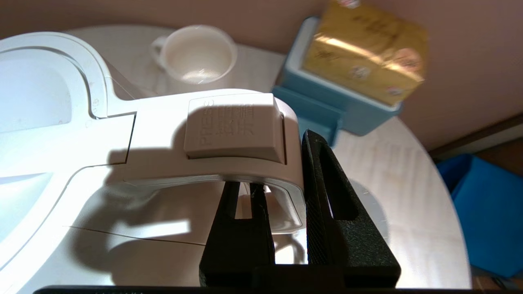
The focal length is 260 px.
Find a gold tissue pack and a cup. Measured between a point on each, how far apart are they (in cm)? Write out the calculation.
Gold tissue pack: at (367, 52), depth ≈ 29.3 cm
Cup: at (195, 53), depth ≈ 36.8 cm
Offset in the image plane ≈ 21.4 cm
Depth offset = 36.8 - 29.3 = 7.5 cm
Distance = √(offset in the image plane² + depth offset²) = √(21.4² + 7.5²) = 22.7 cm
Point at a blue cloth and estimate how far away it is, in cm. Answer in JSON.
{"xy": [485, 187], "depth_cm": 58.3}
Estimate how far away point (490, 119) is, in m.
0.569
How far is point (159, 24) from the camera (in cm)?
43.5
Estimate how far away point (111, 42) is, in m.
0.404
